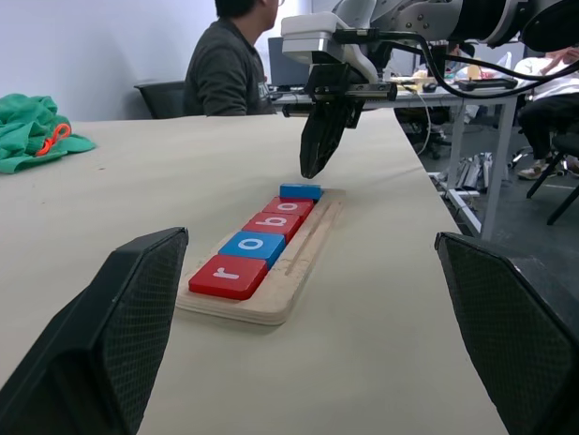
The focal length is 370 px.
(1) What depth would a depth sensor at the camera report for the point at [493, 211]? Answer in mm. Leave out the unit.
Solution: 1459
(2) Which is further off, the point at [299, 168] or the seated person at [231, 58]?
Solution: seated person at [231, 58]
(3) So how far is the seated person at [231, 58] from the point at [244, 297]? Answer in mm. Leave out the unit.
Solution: 895
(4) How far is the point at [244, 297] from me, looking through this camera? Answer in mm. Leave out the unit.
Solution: 171
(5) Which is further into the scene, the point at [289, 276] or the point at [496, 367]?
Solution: point at [289, 276]
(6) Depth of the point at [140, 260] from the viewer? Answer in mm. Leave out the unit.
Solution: 72
